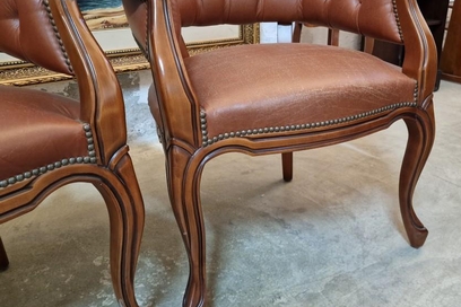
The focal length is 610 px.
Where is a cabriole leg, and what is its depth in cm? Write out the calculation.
Pixel: (415, 170)
Opposite edges: (410, 244), (431, 103)
Size in pixels = sqrt((431 - 410)^2 + (244 - 103)^2) = 143 px
Physical size: about 31.3 cm
Distance = focal length * physical size / size in pixels = 610 * 31.3 / 143 = 133.5 cm
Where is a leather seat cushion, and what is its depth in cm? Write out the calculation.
Pixel: (290, 86)
Opposite edges: (150, 93), (415, 81)
Size in pixels = sqrt((415 - 150)^2 + (93 - 81)^2) = 265 px
Physical size: about 50.2 cm
Distance = focal length * physical size / size in pixels = 610 * 50.2 / 265 = 115.6 cm
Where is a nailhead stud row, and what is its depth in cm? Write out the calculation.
Pixel: (293, 126)
Opposite edges: (202, 136), (415, 104)
Size in pixels = sqrt((415 - 202)^2 + (136 - 104)^2) = 215 px
Physical size: about 38.6 cm
Distance = focal length * physical size / size in pixels = 610 * 38.6 / 215 = 109.5 cm
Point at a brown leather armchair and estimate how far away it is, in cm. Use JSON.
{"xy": [268, 73], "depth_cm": 115.3}
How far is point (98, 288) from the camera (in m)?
1.29
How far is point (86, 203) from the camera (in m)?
1.60
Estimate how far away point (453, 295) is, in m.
1.27
